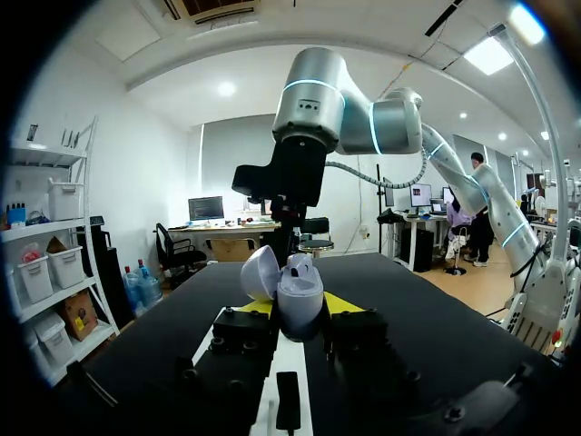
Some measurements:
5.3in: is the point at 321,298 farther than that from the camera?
no

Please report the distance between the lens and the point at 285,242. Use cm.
about 21.6cm

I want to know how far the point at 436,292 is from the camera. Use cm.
about 32.9cm

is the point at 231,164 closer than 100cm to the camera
no

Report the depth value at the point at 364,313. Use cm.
about 8.4cm

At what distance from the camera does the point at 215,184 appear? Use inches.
about 111.1in

